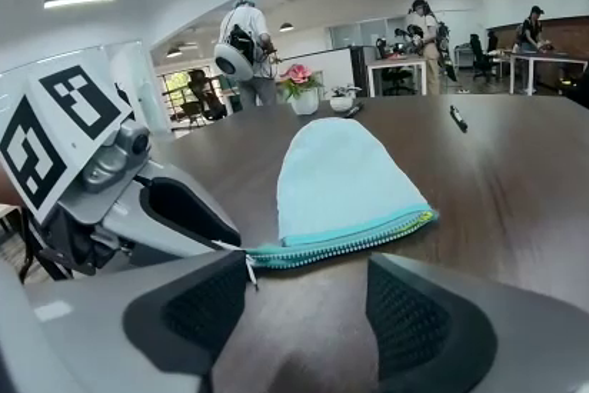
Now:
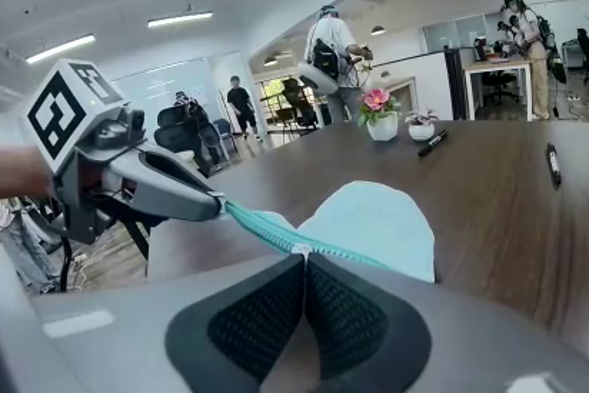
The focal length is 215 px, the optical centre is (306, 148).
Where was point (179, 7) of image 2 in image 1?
out of view
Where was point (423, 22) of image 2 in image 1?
[330, 22]
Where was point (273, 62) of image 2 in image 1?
[177, 53]
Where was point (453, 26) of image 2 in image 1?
[357, 28]
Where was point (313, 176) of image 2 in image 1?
[245, 146]
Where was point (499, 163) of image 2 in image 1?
[413, 120]
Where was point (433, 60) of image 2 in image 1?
[340, 56]
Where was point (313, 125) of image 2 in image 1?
[222, 119]
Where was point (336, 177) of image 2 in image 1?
[269, 144]
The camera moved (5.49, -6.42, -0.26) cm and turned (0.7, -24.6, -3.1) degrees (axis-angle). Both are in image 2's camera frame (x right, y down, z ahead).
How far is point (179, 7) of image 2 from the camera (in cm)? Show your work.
In image 1: out of view, so can't triangulate
Depth ≈ 374.5 cm
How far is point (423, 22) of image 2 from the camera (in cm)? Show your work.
In image 1: (330, 22)
Lens distortion: too large to triangulate
Depth ≈ 383.8 cm
